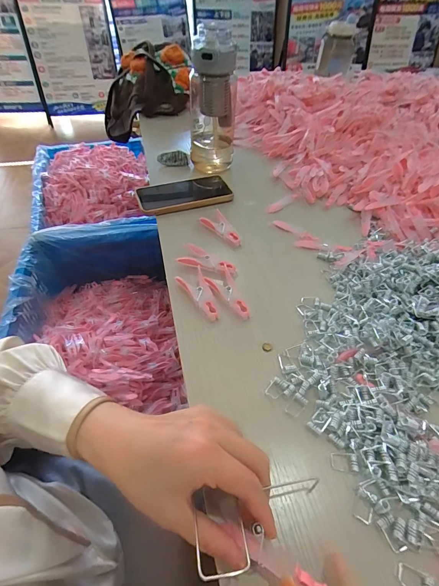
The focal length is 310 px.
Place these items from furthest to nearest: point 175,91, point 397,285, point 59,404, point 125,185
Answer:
point 125,185, point 175,91, point 397,285, point 59,404

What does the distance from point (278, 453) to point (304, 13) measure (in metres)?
2.631

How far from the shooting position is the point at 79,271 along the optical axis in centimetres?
104.6

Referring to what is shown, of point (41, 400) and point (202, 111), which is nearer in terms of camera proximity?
point (41, 400)

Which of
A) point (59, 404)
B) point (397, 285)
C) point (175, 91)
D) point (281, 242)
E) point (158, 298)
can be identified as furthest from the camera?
point (158, 298)

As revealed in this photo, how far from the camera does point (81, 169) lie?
114.6 cm

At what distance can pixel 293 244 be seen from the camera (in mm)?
458

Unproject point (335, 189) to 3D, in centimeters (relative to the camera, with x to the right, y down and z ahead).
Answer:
(20.4, -18.1, 54.1)

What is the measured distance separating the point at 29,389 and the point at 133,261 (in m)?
0.813

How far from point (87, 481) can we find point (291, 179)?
56.8 centimetres

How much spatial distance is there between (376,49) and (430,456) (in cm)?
275.6

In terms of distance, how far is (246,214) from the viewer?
1.664 feet

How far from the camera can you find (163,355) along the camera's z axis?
0.810m

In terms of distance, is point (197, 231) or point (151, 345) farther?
point (151, 345)

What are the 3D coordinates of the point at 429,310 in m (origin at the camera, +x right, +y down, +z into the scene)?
(0.232, 0.020, 0.340)

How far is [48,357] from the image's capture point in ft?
1.070

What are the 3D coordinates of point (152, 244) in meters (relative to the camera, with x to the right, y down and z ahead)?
(-0.220, -0.160, 1.010)

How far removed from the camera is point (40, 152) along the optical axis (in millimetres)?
1306

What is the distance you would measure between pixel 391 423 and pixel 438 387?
0.269 ft

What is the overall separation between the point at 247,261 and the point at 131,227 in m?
0.671

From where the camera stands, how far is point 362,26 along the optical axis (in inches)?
79.58

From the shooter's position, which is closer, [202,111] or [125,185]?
[202,111]

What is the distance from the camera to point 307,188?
1.771 feet
